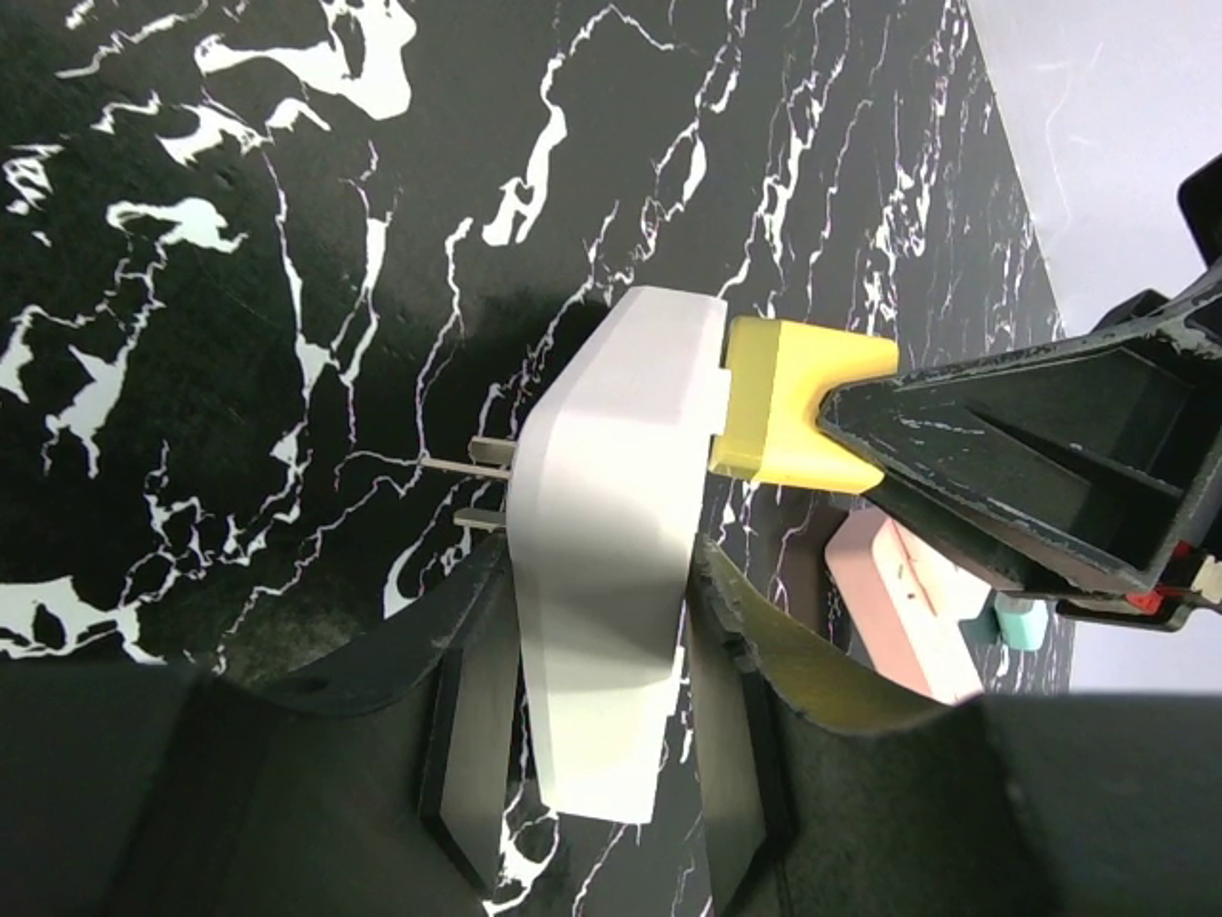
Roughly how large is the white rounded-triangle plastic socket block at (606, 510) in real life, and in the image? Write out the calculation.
Physical size ≈ 14.0 cm
Endpoints: (555, 807), (645, 287)
Size in the image = sqrt((645 - 555)^2 + (807 - 287)^2) = 528 px
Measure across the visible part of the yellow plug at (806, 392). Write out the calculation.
Physical size ≈ 4.2 cm
Endpoints: (793, 486), (816, 327)
Size in the image = sqrt((816 - 793)^2 + (486 - 327)^2) = 161 px
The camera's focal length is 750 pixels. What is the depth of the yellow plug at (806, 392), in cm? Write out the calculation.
Depth = focal length * physical size / size in the image = 750 * 4.2 / 161 = 19.6 cm
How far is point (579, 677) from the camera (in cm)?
14.8
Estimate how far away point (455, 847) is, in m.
0.08
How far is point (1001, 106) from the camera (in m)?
0.56
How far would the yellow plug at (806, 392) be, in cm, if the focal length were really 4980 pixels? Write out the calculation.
Depth = focal length * physical size / size in the image = 4980 * 4.2 / 161 = 129.9 cm
